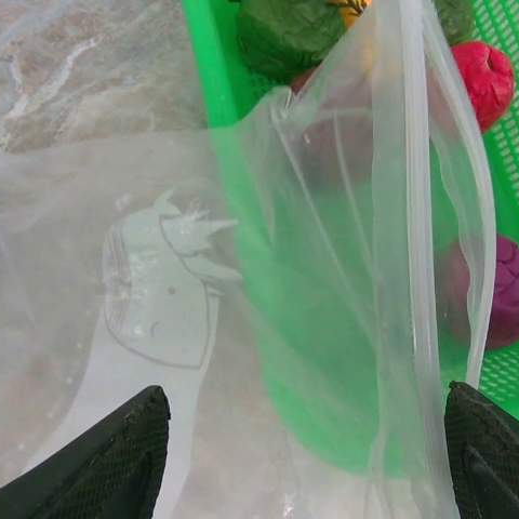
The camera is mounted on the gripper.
[request] To grab the bag at (97, 310), should the gripper move toward the right or left side of the image?
[reply] left
[request] For someone behind the camera facing the same way, is the bag at (97, 310) on their left-hand side?
[reply] yes
